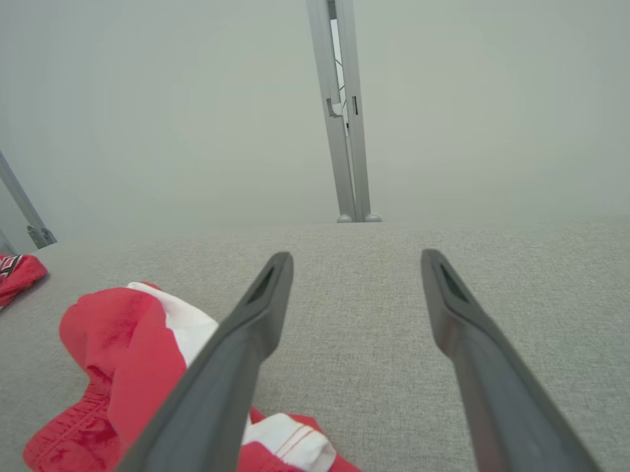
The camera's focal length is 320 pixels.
Operator: Check whether the camera can see a metal post.
Robot: Yep.
Operator: Would you say the spot at (569, 44) or the spot at (270, 189) is farther from the camera?
Robot: The spot at (270, 189).
Operator: How far is the spot at (325, 406) from me, looking through this camera?
Robot: 217 mm.
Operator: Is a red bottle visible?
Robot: Nope.
